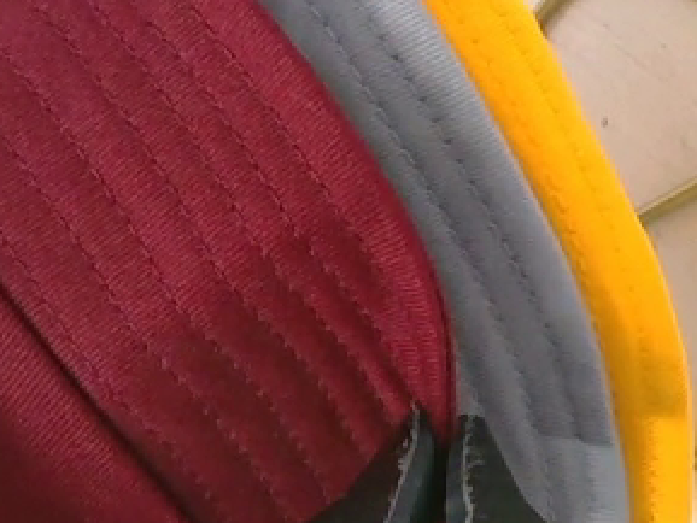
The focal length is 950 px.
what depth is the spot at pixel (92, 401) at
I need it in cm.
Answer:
16.0 centimetres
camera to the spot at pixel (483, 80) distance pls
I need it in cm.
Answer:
12.5 centimetres
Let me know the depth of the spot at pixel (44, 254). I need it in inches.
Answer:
6.4 inches
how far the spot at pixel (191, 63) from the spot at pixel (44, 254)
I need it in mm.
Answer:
40 millimetres
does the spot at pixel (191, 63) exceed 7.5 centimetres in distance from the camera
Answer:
yes
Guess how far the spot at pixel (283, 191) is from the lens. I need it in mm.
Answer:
149 millimetres
